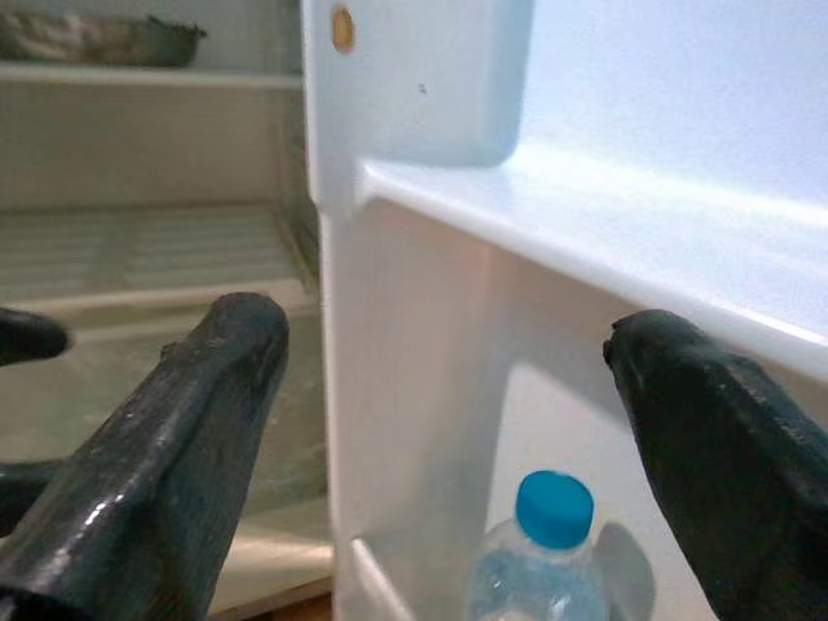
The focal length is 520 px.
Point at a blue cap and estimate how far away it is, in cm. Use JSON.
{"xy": [553, 507], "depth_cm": 20.0}
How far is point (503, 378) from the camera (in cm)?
26.2
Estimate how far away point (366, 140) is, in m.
0.20
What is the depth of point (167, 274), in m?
0.41
